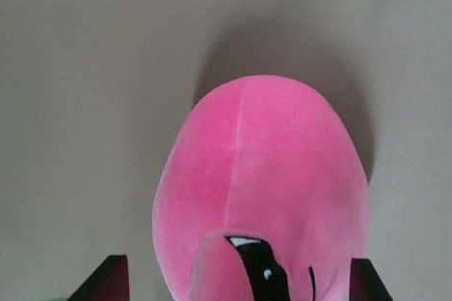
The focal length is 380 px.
For the fingers to point straight at the pink toy, how much horizontal and vertical travel is needed? A rough figure will do. Answer in a sentence.
Answer: In its own frame, the gripper should go toward the pink toy by 1 centimeter to the right and 3 centimeters up.
